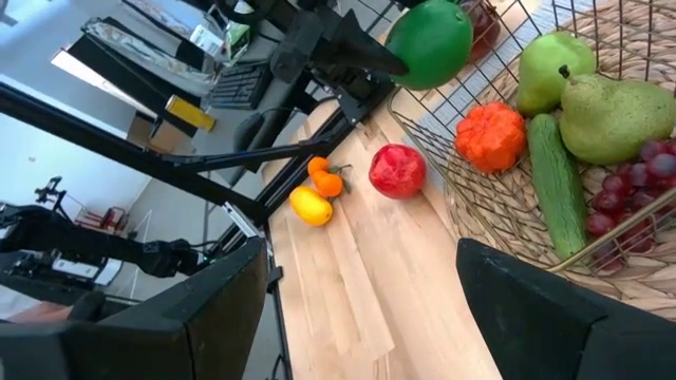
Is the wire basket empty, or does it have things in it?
It has things in it.
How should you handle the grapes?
Gently, without squeezing them.
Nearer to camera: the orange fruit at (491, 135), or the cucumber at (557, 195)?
cucumber
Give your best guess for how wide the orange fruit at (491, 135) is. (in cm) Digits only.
7.9
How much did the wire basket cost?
Can't tell from the photo.
